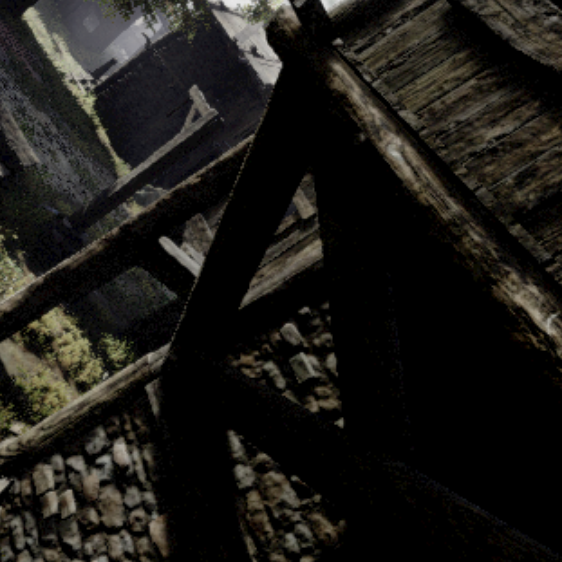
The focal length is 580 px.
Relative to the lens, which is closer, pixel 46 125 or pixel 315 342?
pixel 315 342

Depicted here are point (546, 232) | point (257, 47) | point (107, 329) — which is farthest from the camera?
point (257, 47)

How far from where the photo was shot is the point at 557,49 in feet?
9.62

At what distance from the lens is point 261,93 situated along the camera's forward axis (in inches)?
945

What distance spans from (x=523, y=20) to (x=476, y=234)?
137 cm

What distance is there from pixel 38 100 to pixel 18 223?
29.2 feet

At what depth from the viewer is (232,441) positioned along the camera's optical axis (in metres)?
5.14

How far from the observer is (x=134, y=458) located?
549 cm

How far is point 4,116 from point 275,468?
863 cm

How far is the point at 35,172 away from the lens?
13.1 metres

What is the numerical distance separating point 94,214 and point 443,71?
9425 mm

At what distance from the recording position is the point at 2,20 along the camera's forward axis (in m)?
21.9

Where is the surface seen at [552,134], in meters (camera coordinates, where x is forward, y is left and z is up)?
(2.77, -1.30, 0.69)

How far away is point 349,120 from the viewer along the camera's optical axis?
10.7 feet

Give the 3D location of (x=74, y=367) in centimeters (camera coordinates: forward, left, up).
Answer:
(994, 350, -151)

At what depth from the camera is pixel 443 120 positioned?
3.09 metres

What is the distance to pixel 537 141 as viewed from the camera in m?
2.78

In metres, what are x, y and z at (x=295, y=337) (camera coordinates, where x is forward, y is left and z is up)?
(5.36, -0.14, -0.54)

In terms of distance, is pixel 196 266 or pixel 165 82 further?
pixel 165 82

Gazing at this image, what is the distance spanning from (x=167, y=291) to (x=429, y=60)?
15566mm

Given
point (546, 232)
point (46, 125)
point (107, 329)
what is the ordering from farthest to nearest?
point (46, 125), point (107, 329), point (546, 232)

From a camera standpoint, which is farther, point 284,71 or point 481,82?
point 284,71

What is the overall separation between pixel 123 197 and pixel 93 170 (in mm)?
8669
